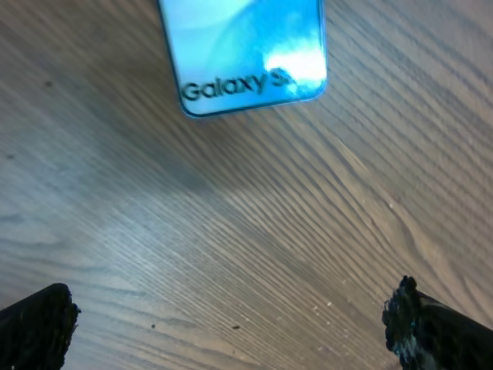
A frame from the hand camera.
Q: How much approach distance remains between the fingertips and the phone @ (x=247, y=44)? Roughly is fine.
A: 0.10 metres.
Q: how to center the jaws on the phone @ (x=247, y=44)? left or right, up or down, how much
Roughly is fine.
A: Jog 0.01 metres to the right and 0.06 metres up.
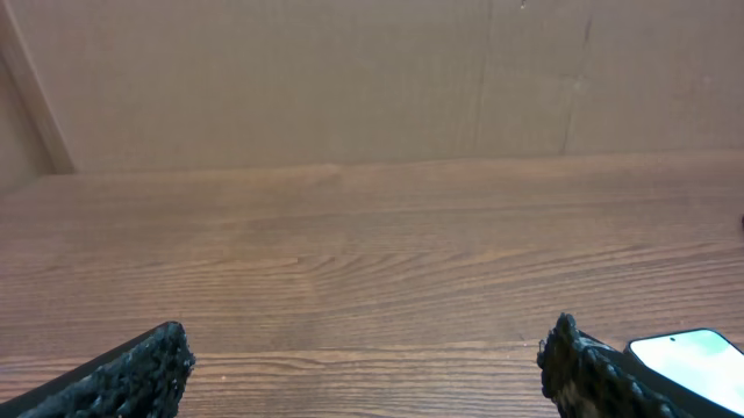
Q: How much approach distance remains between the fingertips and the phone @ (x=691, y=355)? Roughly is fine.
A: 0.13 metres.
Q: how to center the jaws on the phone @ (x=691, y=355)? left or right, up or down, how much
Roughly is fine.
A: Jog 0.23 metres to the right and 0.14 metres down.
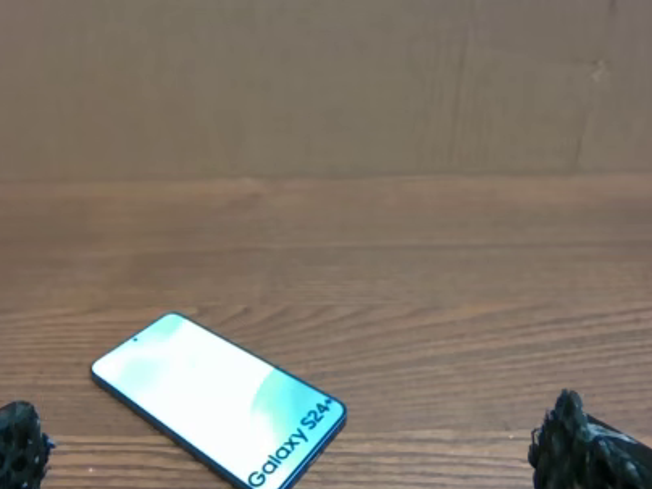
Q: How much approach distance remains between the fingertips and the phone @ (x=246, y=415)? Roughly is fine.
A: 0.16 metres.
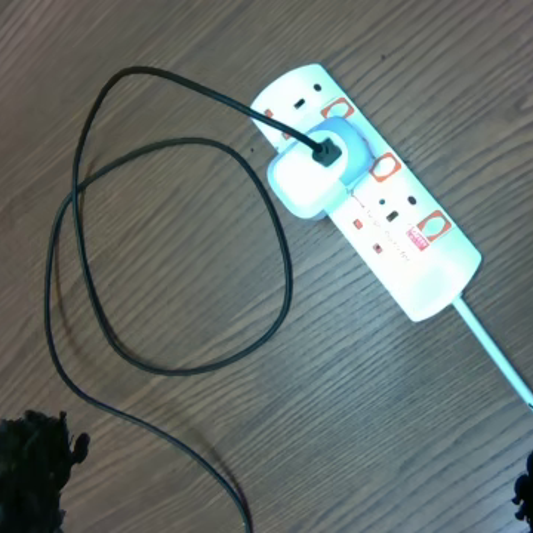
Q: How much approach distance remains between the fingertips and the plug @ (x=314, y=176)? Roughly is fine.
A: 0.24 metres.
